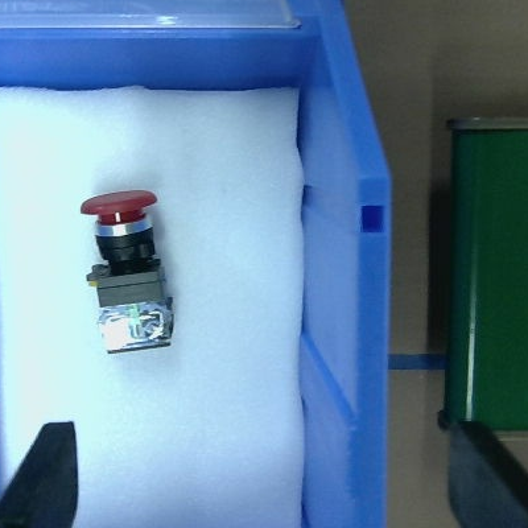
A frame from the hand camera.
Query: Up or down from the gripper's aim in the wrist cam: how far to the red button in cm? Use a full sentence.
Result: According to the wrist camera, the red button sits relative to the claw's center line at 4.5 centimeters up.
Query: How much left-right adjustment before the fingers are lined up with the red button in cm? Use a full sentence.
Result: For the fingers to line up with the red button, the hand should shift 6.3 centimeters to the left.
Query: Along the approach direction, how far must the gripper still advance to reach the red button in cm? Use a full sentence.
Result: The red button lies ahead of the gripper tips, along the gripper axis, by 13.7 centimeters.
